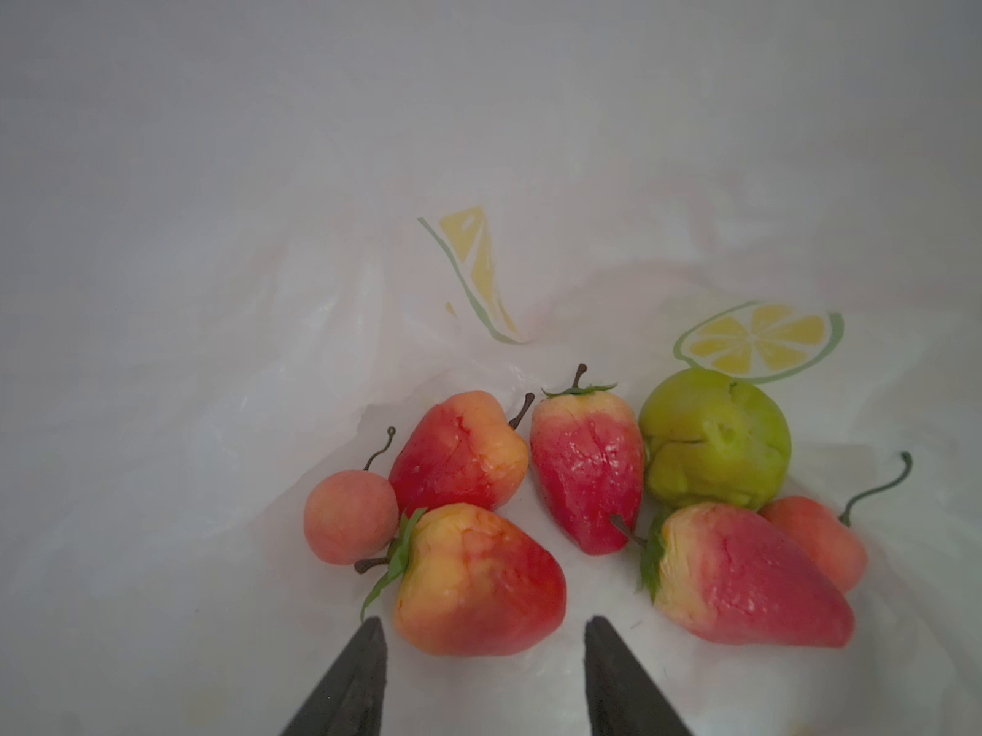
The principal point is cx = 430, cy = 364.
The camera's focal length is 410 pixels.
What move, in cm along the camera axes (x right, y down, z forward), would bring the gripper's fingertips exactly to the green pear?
(11.2, -3.1, 9.4)
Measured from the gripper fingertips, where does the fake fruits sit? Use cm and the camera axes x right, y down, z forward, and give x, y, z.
(5.9, -1.6, 10.2)
